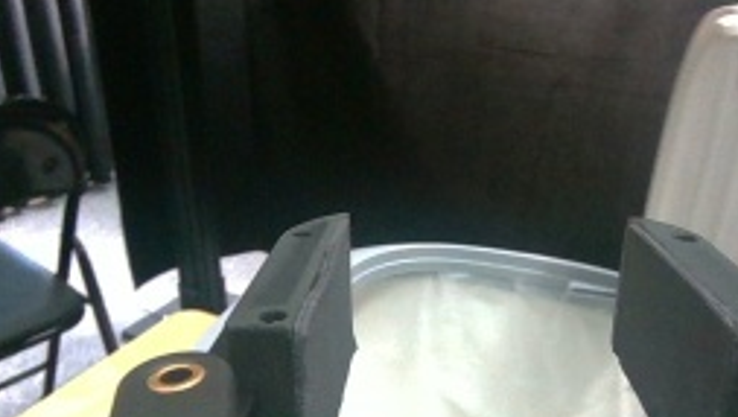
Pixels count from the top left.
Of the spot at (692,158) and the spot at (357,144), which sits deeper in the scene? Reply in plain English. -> That's the spot at (357,144).
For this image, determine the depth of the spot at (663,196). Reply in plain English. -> Its depth is about 0.26 metres.
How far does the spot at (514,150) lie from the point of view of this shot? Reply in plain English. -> About 1.30 metres from the camera.
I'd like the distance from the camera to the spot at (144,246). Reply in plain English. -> 1.56 metres or so.
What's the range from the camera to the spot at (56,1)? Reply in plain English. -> The camera is 2.20 metres from the spot at (56,1).
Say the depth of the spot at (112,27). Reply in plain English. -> 1.40 metres, roughly.
